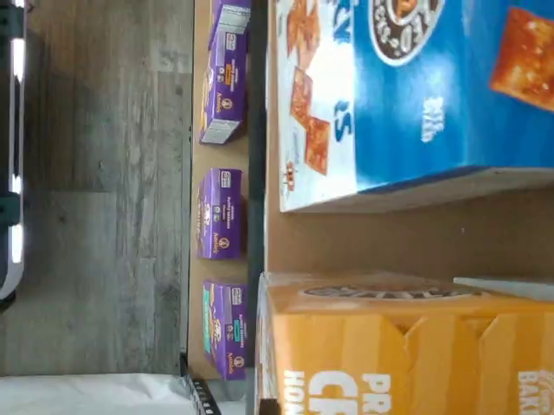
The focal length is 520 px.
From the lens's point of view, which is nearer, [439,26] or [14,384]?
[439,26]

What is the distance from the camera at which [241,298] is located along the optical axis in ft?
2.60

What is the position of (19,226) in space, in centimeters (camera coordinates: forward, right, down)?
(68.5, -34.5, 1.3)

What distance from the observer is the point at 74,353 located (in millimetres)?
979

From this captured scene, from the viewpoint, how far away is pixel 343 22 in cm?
23.4

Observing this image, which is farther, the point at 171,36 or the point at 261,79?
the point at 171,36

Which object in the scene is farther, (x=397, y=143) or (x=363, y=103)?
(x=363, y=103)

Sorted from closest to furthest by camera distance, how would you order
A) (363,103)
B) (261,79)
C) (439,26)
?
(439,26), (363,103), (261,79)

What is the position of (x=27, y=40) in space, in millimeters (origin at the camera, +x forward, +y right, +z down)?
(997, -488, -336)

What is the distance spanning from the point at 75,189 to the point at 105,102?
180 millimetres

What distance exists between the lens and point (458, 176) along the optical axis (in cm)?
16.7

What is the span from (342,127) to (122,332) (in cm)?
87.8

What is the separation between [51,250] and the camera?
0.98 metres

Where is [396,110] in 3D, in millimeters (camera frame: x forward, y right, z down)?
(186, 40, -38)

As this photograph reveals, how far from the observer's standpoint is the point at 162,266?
1.03 metres

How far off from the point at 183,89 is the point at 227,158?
0.19 m

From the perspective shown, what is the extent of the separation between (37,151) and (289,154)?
81.9cm

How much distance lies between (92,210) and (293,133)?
0.79 meters

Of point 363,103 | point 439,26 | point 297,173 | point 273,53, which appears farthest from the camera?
point 273,53

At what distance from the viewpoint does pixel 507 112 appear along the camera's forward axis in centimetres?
14.4

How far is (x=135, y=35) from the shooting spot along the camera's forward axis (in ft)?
3.44

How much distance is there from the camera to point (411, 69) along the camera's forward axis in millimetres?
177

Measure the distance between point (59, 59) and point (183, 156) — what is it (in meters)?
0.29
